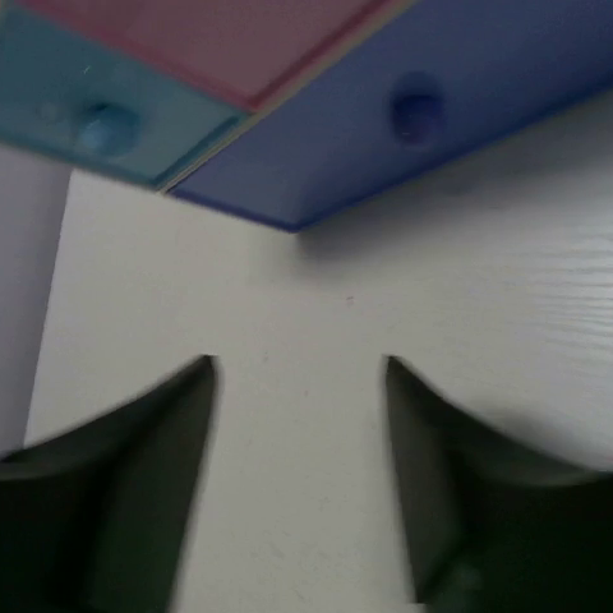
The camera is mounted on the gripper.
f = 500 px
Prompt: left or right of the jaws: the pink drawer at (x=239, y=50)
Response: Left

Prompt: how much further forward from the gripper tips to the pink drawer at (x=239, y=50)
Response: 7.1cm

